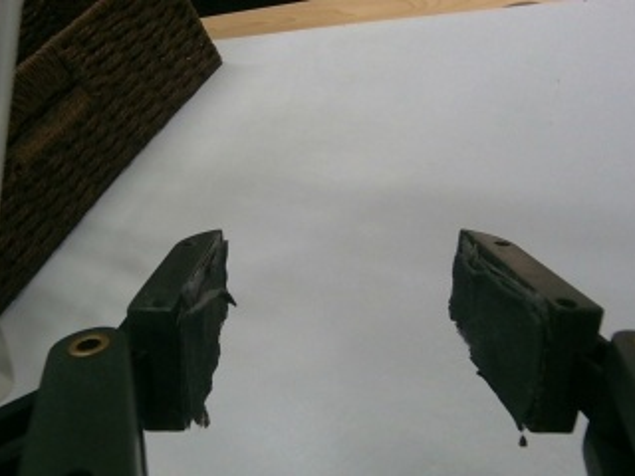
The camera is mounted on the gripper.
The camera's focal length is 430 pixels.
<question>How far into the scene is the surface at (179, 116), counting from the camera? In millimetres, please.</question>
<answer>432 mm</answer>
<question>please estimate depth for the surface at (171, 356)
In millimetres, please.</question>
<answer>71 mm</answer>
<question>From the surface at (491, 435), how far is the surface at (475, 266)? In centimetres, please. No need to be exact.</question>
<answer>12 cm</answer>
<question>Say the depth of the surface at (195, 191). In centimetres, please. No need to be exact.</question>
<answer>35 cm</answer>
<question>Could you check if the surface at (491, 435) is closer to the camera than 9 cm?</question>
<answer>no</answer>
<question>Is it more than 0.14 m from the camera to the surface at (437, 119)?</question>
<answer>yes</answer>
